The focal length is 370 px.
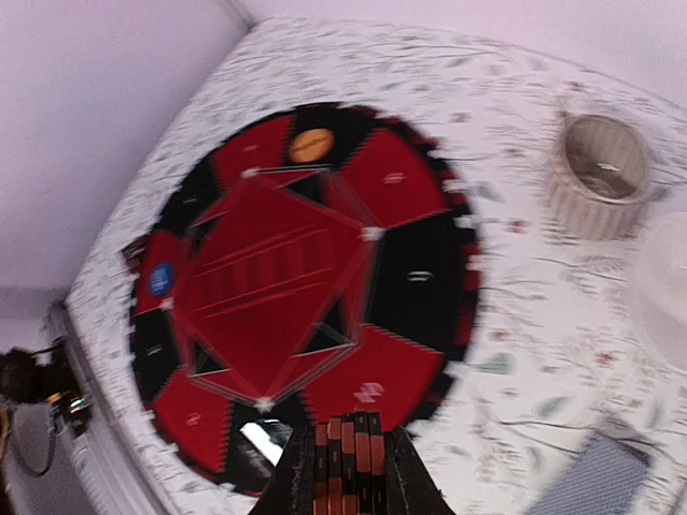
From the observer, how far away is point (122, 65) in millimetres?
528

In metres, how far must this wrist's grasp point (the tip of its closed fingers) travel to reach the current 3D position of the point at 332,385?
0.239

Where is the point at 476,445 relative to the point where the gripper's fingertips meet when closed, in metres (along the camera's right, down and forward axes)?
(0.105, 0.102, 0.163)

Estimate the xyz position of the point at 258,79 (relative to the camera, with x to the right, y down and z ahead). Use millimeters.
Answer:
(-144, -289, 545)

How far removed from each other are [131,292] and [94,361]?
0.470ft

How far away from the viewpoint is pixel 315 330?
0.348 meters

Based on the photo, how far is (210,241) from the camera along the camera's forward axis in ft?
1.478

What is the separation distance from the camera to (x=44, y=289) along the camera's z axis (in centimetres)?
58.7

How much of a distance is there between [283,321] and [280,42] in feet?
1.612

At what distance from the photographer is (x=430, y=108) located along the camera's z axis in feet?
1.270

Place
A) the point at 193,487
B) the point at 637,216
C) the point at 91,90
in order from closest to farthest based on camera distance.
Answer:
1. the point at 637,216
2. the point at 193,487
3. the point at 91,90

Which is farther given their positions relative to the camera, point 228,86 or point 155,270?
point 228,86

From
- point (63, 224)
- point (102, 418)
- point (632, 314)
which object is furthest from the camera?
point (63, 224)

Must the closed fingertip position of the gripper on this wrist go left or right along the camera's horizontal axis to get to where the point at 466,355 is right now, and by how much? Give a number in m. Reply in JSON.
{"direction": "right", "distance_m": 0.100}

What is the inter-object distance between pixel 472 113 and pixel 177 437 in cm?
50.5

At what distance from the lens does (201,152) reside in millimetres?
534

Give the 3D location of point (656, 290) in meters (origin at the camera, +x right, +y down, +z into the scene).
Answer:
(0.261, 0.029, 0.229)

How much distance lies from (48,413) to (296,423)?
58.7cm

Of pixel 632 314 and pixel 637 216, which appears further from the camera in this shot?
pixel 632 314

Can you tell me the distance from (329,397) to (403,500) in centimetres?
27.2

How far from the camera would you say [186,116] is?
604 mm

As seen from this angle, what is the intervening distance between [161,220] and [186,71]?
1.122 feet

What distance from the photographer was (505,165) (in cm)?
32.9

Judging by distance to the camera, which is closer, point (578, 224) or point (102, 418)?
point (578, 224)

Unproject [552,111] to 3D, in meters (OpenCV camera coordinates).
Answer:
(0.220, -0.154, 0.326)

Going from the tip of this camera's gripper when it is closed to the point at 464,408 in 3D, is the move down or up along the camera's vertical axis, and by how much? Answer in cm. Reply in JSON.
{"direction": "down", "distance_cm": 7.3}

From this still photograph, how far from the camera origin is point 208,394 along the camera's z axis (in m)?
0.372
